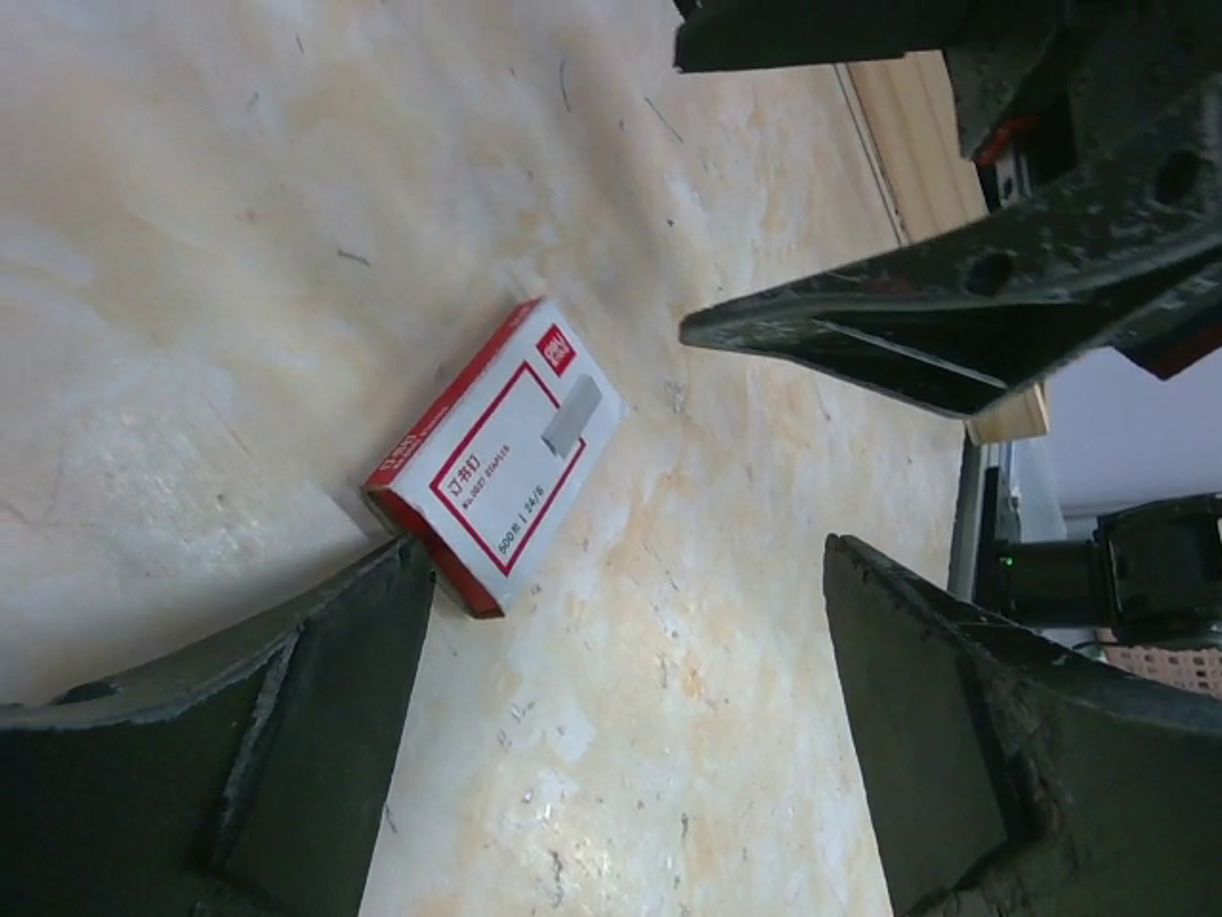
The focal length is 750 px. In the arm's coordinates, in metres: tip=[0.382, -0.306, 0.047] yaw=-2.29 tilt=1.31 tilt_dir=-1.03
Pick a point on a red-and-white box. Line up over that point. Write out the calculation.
Red-and-white box: at (485, 476)
Where the gripper would land: (542, 568)
Gap right in the picture: about -0.018 m
Gap up in the picture: about 0.017 m
Picture right, in the arm's axes = (cos(yaw), sin(yaw)) = (cos(-2.29), sin(-2.29)) = (-0.659, -0.752)
Picture up, in the arm's axes = (-sin(yaw), cos(yaw)) = (0.752, -0.659)
Move = gap right * picture right + gap up * picture up = -0.018 * (-0.659, -0.752) + 0.017 * (0.752, -0.659) = (0.025, 0.002) m
Goal = tip + move = (0.382, -0.306) + (0.025, 0.002) = (0.407, -0.304) m
Distance to move = sqrt(0.025^2 + 0.002^2) = 0.025 m
Lined up already (within 0.02 m)? 0.025 >= 0.02, so no
